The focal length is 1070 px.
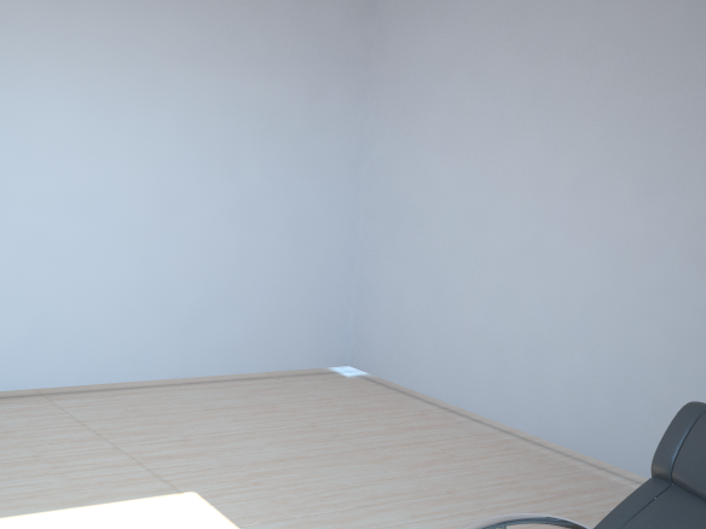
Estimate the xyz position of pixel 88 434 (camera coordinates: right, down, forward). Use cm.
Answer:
(-143, 92, 572)

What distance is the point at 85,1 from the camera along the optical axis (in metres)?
6.27

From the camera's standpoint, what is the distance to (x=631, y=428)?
5731 millimetres

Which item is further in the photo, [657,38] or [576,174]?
[576,174]

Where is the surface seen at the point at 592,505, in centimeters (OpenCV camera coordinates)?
(117, 118, 526)

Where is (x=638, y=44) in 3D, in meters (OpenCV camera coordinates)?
(1.48, -1.15, 5.69)

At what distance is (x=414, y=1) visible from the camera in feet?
23.5

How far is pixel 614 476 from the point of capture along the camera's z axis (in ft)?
18.9

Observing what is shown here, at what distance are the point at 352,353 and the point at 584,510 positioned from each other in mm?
2862

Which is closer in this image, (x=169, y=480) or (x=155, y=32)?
(x=169, y=480)

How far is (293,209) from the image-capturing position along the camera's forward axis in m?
7.33

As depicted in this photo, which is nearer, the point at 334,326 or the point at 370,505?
the point at 370,505

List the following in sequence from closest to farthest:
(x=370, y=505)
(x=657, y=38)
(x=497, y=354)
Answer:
(x=370, y=505), (x=657, y=38), (x=497, y=354)

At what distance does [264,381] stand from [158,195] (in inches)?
58.8

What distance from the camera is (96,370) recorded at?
6634mm

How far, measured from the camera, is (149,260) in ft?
22.1

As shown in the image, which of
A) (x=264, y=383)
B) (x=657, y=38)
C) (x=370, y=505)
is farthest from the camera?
(x=264, y=383)

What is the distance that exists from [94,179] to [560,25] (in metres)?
2.87

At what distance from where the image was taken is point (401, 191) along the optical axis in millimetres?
7288

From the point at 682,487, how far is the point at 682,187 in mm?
2557

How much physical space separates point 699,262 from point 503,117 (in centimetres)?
162

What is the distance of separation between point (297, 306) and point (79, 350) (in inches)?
63.6

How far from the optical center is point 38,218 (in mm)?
6282
